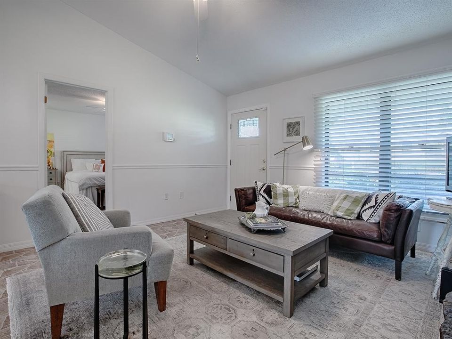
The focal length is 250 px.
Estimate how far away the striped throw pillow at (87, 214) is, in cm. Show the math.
Endpoints: (62, 192), (113, 227)
Real size ≈ 44.1 cm
Size in the image = √((113 - 62)² + (227 - 192)²) = 62 px
Distance from the camera = focal length × real size / size in the image = 250 × 44.1 / 62 = 177.8 cm
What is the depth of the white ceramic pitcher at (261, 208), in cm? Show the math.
Endpoints: (261, 201), (261, 217)
Real size ≈ 15.0 cm
Size in the image = 217 - 201 = 16 px
Distance from the camera = focal length × real size / size in the image = 250 × 15.0 / 16 = 234.4 cm
